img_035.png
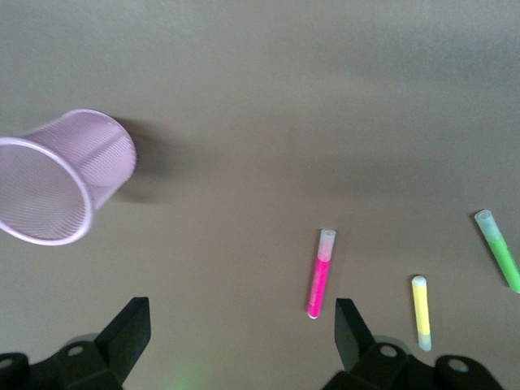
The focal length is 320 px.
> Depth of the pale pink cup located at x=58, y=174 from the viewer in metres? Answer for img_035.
0.309 meters.
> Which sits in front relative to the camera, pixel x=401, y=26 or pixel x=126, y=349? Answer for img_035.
Pixel x=126, y=349.
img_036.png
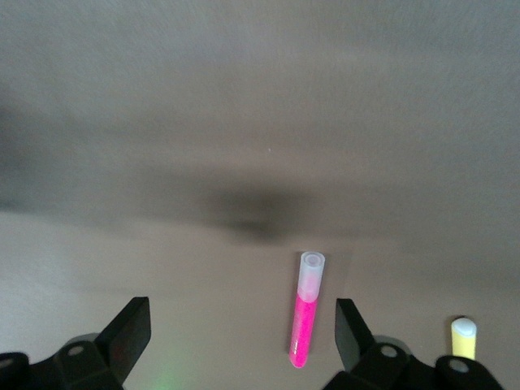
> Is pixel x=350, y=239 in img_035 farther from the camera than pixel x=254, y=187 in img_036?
Yes.
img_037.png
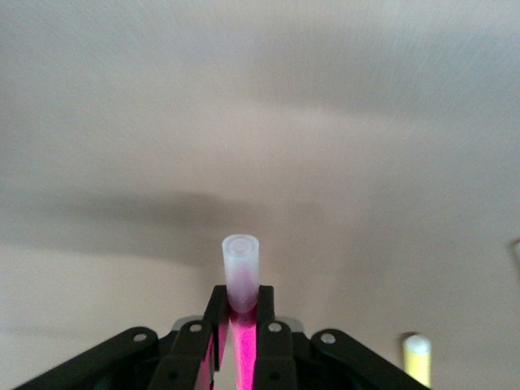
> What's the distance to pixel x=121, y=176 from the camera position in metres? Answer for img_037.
0.173 meters.
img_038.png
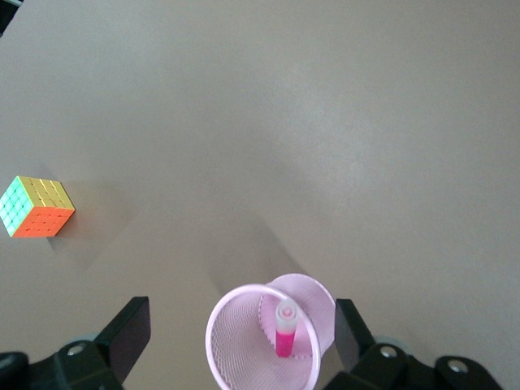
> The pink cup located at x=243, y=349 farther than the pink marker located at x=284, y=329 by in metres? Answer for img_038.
0.054 meters.
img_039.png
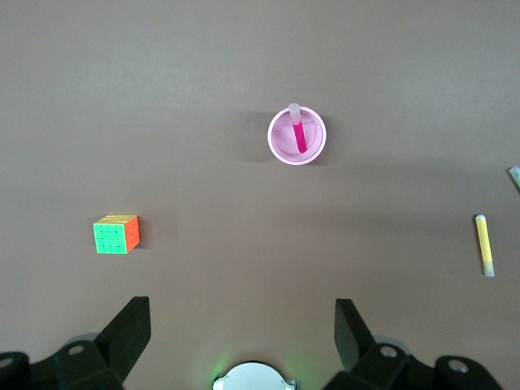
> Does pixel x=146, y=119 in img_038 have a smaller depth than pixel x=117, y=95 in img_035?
No.
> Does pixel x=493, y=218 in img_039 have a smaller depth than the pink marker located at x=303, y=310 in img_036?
No.
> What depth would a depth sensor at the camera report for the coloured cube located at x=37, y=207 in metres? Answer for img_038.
0.404 meters.
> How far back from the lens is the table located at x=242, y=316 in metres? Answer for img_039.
0.677 meters.
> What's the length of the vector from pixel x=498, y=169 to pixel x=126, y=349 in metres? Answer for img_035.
0.351 meters.
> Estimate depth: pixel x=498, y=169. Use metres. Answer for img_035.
0.307 meters.
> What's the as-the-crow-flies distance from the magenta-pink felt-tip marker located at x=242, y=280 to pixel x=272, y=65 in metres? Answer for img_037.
0.099 meters.
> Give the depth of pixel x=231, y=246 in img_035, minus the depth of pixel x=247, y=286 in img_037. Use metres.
0.221 meters.
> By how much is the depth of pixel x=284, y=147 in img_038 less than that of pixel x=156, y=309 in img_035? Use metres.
0.086 meters.
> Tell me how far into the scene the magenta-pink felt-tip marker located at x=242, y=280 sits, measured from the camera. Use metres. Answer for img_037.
0.140 meters.
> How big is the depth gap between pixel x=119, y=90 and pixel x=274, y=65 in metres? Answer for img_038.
0.093 meters.
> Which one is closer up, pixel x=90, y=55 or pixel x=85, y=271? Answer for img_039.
Pixel x=90, y=55.
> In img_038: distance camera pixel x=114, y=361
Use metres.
0.117 meters.
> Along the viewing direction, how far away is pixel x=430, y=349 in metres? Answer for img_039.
0.670 meters.
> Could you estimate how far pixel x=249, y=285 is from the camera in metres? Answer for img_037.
0.142 meters.
